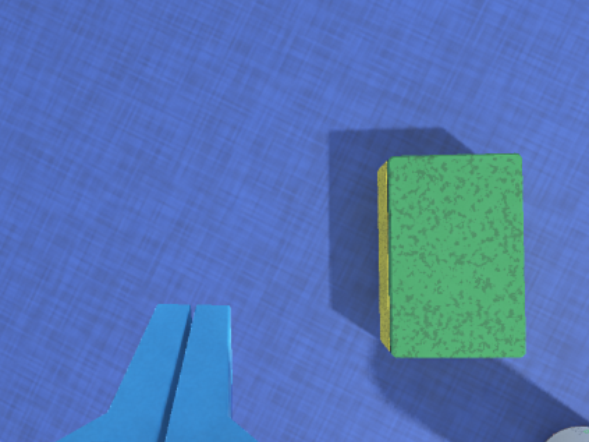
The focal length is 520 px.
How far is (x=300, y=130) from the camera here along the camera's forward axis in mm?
315

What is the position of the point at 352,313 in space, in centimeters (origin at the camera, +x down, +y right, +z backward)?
(5.5, 3.5, -30.9)

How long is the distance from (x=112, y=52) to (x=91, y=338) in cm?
17.7

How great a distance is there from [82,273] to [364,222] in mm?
175

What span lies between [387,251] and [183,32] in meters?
0.182

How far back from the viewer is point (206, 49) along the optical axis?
318 mm

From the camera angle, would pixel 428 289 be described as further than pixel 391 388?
No

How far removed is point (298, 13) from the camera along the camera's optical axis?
31.8 centimetres

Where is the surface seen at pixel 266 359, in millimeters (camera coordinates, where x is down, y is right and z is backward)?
(83, -17, -309)

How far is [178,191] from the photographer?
31.4 centimetres

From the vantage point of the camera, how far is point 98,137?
31.7 centimetres

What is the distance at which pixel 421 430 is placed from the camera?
1.001ft

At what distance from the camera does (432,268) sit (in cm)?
26.9

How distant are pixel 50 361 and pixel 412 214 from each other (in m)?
0.234

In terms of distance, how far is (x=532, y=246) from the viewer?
0.309 m
